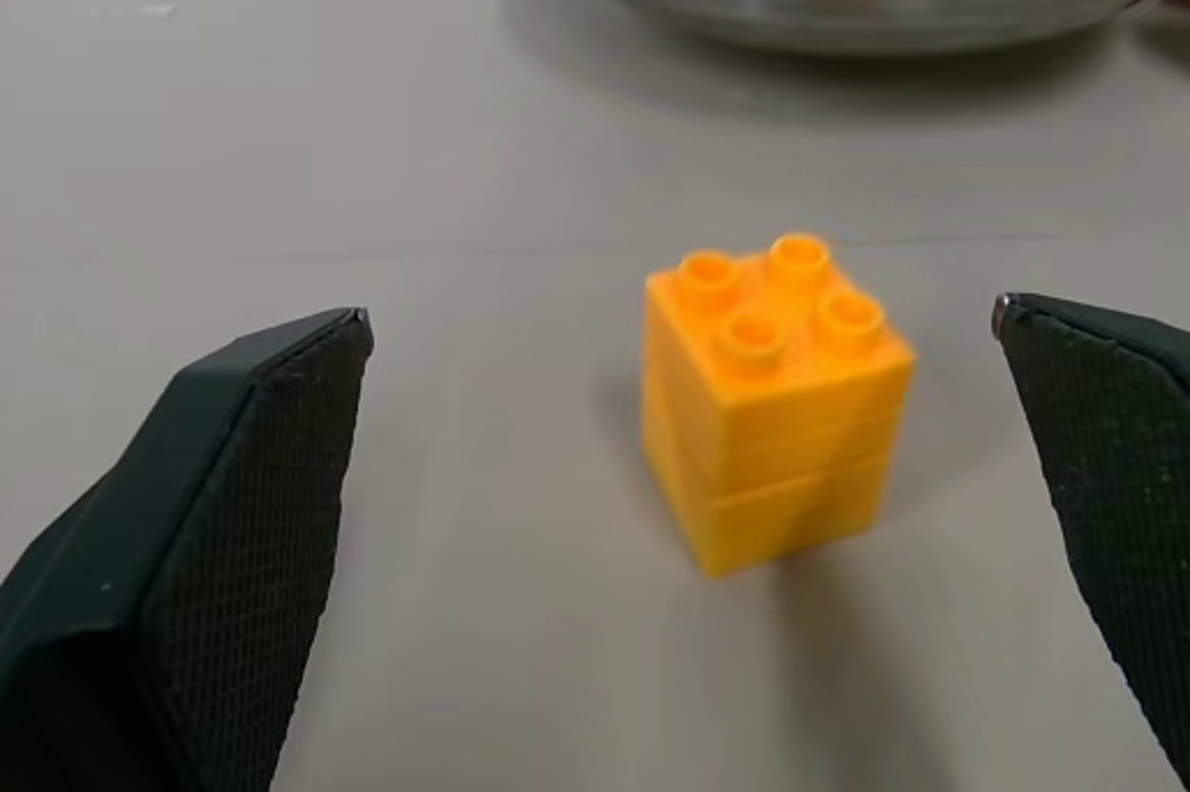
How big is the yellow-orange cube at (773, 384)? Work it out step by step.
True size ≈ 4.8 cm
Endpoints: (732, 258), (824, 541)
Size in pixels = √((824 − 732)² + (541 − 258)²) = 298 px
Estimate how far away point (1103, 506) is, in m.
0.082
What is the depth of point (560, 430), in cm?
16.5
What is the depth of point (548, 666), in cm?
12.8
